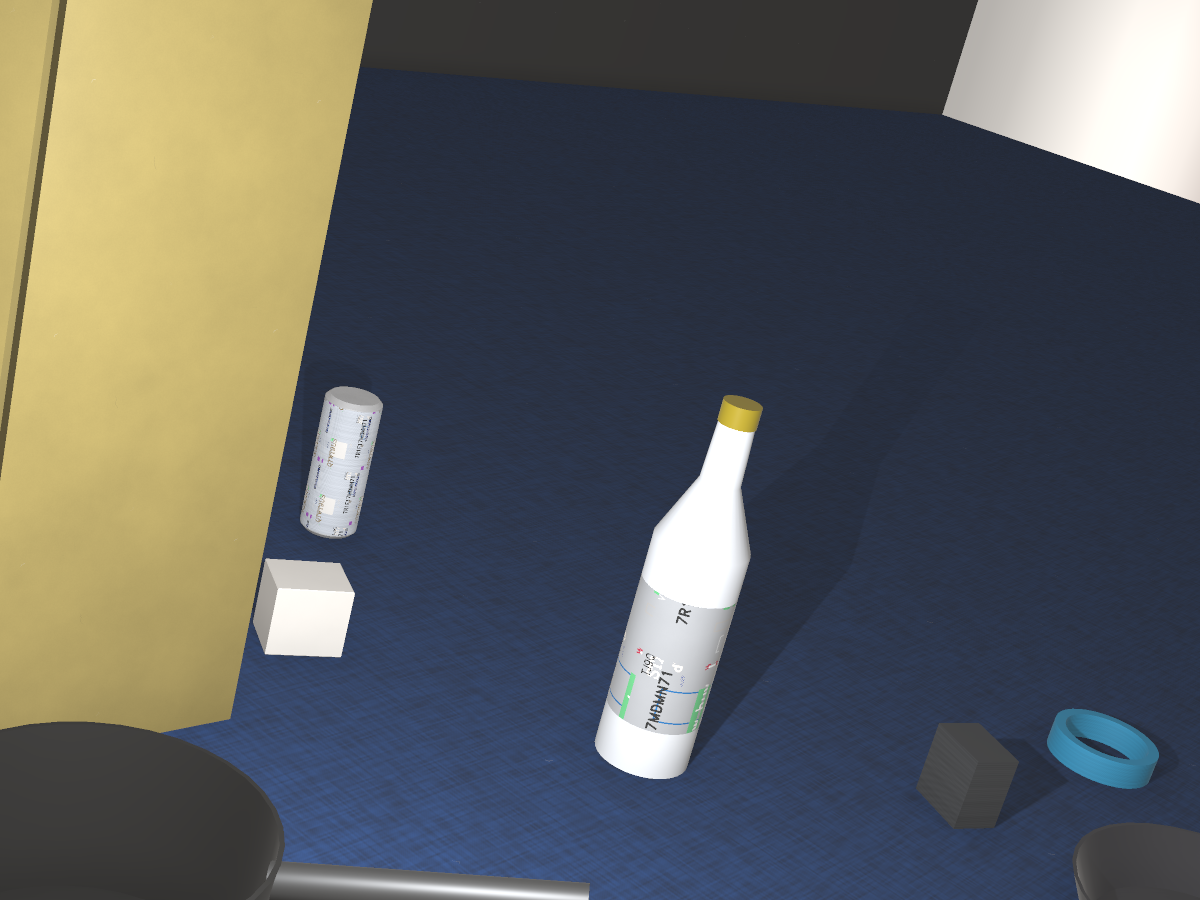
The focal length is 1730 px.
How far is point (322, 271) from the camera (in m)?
2.406
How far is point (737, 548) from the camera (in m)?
1.288
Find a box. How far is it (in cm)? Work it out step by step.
Location: (303, 608)
Edges: (300, 655), (306, 561)
Apparent size = √((306 - 300)² + (655 - 561)²) = 94 px
Real size ≈ 7.5 cm
Distance from the camera = focal length · real size / apparent size = 1730 · 7.5 / 94 = 138.0 cm
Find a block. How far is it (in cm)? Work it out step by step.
Location: (967, 775)
Edges: (949, 824), (983, 728)
Apparent size = √((983 - 949)² + (824 - 728)²) = 102 px
Real size ≈ 8.3 cm
Distance from the camera = focal length · real size / apparent size = 1730 · 8.3 / 102 = 140.8 cm
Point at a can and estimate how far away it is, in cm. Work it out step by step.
Location: (341, 462)
Edges: (325, 537), (356, 388)
Apparent size = √((356 - 325)² + (537 - 388)²) = 152 px
Real size ≈ 14.1 cm
Distance from the camera = focal length · real size / apparent size = 1730 · 14.1 / 152 = 160.5 cm
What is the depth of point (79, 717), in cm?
117.6
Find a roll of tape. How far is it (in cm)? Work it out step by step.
Location: (1097, 760)
Edges: (1051, 728), (1153, 769)
Apparent size = √((1153 - 1051)² + (769 - 728)²) = 110 px
Real size ≈ 9.3 cm
Distance from the camera = focal length · real size / apparent size = 1730 · 9.3 / 110 = 146.3 cm
